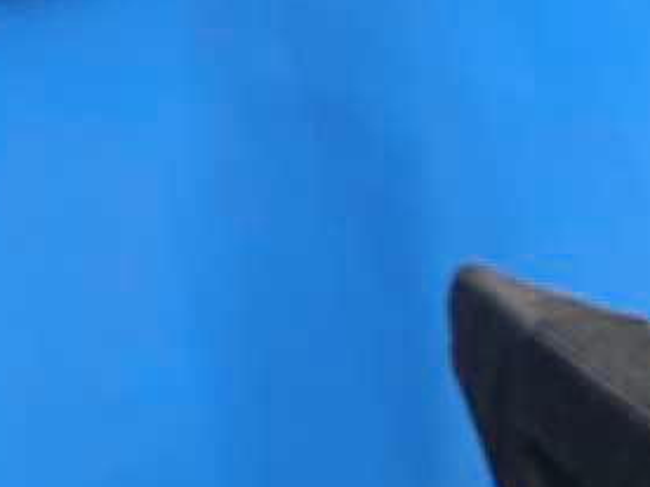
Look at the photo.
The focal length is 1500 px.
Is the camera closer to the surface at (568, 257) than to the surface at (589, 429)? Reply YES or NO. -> NO.
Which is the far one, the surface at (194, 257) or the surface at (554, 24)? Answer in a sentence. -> The surface at (554, 24) is the more distant one.
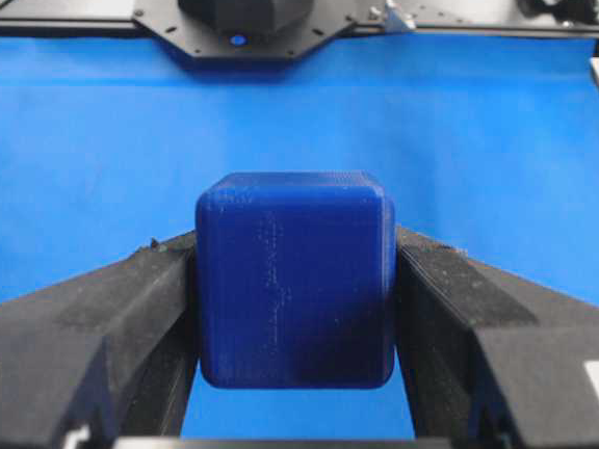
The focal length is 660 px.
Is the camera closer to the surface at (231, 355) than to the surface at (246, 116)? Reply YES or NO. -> YES.
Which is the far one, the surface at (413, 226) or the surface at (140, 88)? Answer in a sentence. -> The surface at (140, 88) is the more distant one.
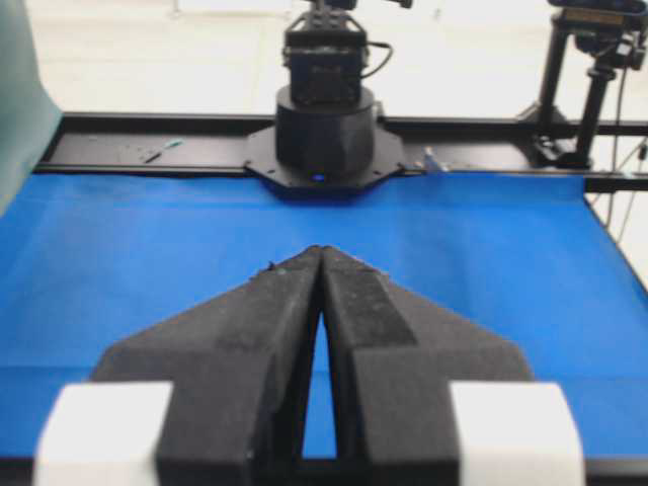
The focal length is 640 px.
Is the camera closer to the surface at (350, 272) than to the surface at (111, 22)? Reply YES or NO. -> YES.
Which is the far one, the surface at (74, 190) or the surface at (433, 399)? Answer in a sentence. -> The surface at (74, 190) is the more distant one.
